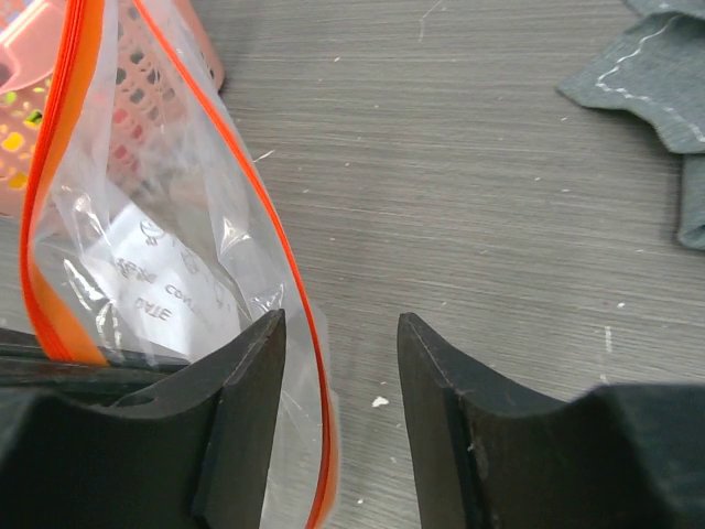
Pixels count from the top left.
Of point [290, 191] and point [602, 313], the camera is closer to point [602, 313].
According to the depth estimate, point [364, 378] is 12 inches from the camera.
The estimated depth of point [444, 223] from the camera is 13 inches.
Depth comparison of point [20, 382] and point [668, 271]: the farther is point [668, 271].
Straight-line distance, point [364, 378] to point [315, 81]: 11 inches.
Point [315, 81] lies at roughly 16 inches from the camera.
